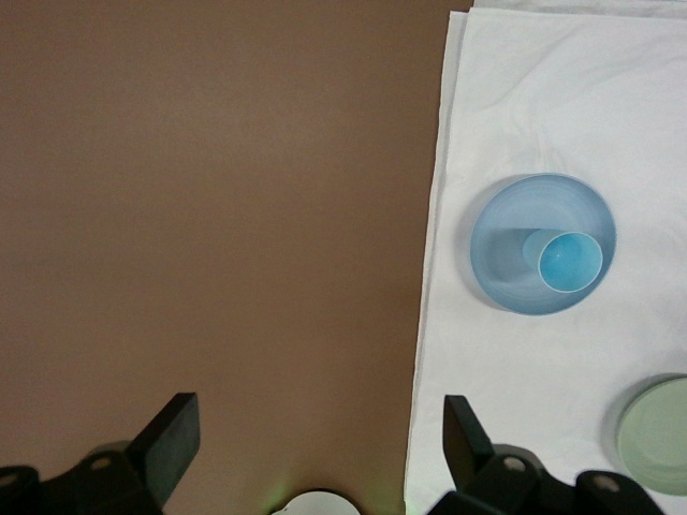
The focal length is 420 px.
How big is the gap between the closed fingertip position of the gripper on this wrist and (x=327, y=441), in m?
0.566

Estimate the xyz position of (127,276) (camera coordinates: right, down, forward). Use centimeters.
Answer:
(-33.9, 2.2, 63.8)

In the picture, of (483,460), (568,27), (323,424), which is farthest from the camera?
(323,424)

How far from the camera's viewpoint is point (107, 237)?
0.627 meters

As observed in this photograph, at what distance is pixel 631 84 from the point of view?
1.767 feet

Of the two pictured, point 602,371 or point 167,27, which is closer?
point 167,27

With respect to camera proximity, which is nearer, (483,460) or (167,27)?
(483,460)

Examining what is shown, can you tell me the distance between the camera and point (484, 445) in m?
0.115

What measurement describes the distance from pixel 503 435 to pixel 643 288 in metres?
0.304

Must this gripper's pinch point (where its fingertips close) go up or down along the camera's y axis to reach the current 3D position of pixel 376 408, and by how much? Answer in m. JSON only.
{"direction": "down", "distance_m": 0.171}

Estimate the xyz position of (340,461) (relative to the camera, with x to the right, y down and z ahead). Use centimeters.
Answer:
(-1.0, 33.1, 68.6)

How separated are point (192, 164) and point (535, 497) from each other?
0.600 meters

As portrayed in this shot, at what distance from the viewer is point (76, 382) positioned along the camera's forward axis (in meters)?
0.683

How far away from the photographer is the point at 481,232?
58.5 centimetres

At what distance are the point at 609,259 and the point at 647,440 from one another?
1.003 ft

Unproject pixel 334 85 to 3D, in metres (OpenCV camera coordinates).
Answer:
(-0.017, -0.240, 0.563)

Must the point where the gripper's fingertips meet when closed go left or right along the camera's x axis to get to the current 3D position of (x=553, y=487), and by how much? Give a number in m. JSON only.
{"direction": "right", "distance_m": 0.062}

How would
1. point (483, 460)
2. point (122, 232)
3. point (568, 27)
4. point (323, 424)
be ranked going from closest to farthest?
point (483, 460) → point (568, 27) → point (122, 232) → point (323, 424)

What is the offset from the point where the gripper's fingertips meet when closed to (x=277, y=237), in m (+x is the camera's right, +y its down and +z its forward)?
(-0.092, -0.098, 0.448)

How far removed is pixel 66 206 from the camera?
0.620 metres

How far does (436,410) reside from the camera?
2.153 feet

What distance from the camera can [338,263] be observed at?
61.5cm

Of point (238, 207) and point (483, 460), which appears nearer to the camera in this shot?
point (483, 460)

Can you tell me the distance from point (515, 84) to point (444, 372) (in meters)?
0.424

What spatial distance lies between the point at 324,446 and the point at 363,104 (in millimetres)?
535

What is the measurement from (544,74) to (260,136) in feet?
1.280

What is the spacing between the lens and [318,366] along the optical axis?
652 mm
